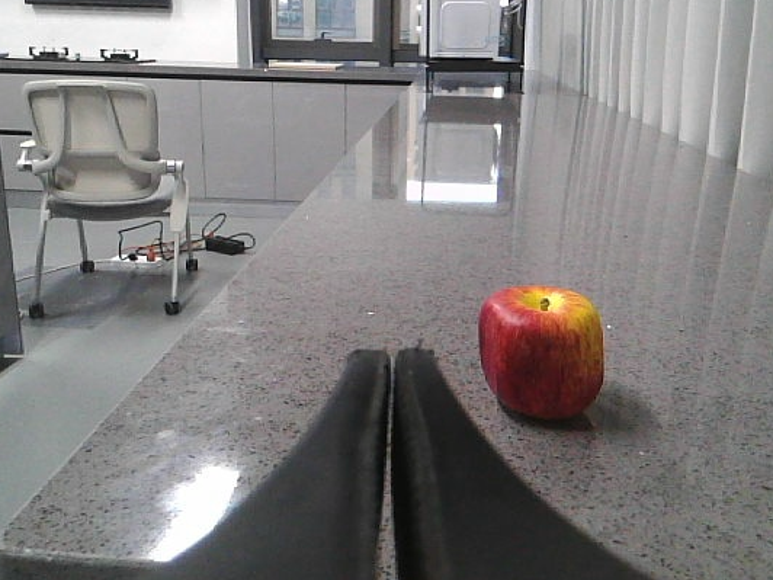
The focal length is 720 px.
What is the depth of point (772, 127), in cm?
110.1
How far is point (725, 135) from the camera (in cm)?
127.7
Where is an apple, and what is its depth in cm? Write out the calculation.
Position in the image: (542, 355)
Edges: (540, 287), (540, 417)
Size in the image = 417 - 287 = 130 px
True size ≈ 7.4 cm
Distance = focal length × true size / size in the image = 720 × 7.4 / 130 = 41.0 cm
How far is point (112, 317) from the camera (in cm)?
270.1
